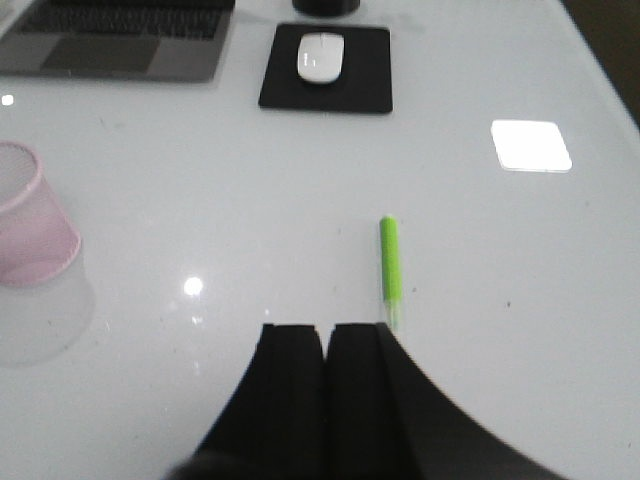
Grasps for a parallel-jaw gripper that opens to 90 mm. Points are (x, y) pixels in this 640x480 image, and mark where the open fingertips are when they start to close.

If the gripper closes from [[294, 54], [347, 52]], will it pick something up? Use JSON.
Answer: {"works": true}

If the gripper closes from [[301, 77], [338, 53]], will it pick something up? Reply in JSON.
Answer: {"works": false, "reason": "too_narrow"}

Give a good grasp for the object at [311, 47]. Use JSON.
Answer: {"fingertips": [[290, 62], [349, 66]]}

